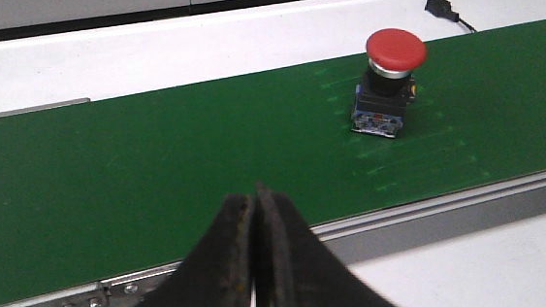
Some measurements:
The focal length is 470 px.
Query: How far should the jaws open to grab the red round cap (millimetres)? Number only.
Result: 37
